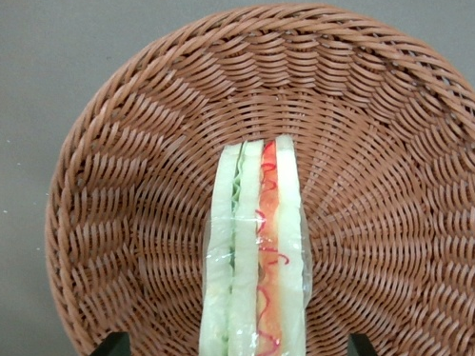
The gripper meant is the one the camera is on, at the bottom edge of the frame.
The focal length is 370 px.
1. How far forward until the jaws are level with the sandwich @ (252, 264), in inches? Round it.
1
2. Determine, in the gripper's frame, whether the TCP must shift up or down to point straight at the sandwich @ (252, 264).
up
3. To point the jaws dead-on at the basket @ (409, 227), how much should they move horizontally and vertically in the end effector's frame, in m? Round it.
right by 0.11, up by 0.03
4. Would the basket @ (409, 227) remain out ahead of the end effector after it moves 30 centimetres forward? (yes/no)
no
